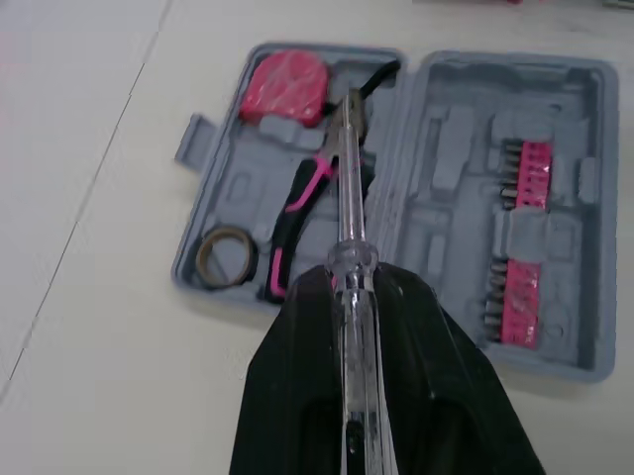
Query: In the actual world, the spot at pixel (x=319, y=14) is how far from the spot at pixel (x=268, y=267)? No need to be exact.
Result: About 217 mm.
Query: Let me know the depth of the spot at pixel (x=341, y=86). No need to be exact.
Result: About 283 mm.
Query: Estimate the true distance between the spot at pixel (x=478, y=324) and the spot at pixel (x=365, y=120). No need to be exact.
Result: About 150 mm.
